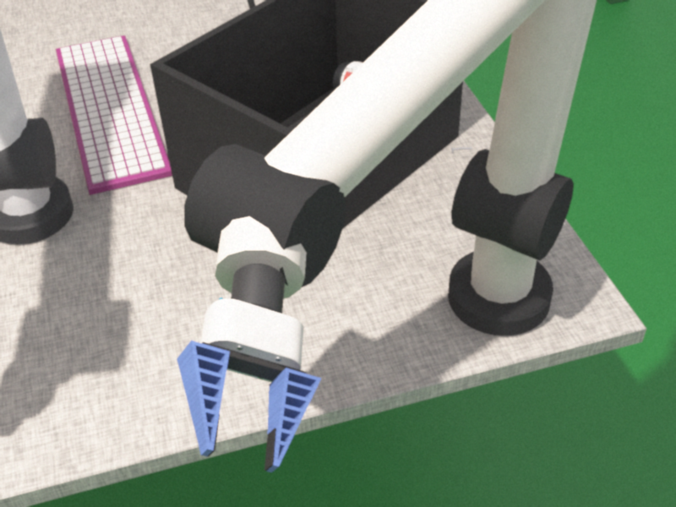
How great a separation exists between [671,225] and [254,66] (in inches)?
51.90

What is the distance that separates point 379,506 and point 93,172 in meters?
0.824

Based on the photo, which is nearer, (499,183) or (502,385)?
(499,183)

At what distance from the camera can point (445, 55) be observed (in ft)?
2.666

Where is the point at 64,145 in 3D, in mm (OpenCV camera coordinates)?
(-446, -176, 1452)

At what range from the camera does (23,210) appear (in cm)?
127.2

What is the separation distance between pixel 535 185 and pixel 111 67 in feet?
2.925

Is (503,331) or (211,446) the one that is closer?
(211,446)

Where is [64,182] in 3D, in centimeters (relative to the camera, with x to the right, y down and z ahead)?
(-42.5, -11.1, 138.4)

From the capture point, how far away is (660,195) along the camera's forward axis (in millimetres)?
2317

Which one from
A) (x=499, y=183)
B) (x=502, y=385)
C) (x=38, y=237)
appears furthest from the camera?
(x=502, y=385)

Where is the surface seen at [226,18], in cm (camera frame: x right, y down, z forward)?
(-21.7, -45.9, 173.6)

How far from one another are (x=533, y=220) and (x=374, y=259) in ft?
0.970

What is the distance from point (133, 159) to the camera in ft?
4.572

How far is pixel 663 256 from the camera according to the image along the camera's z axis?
2156 mm

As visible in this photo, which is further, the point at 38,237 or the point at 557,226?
the point at 38,237

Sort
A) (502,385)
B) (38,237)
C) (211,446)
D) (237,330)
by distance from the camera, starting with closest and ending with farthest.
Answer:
(211,446) → (237,330) → (38,237) → (502,385)

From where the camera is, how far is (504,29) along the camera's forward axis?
32.81 inches

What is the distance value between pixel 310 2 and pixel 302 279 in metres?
0.740

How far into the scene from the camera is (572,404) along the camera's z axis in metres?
1.851

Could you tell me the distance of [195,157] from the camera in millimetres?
1270

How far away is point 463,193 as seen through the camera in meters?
1.040

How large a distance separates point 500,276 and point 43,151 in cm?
64.6
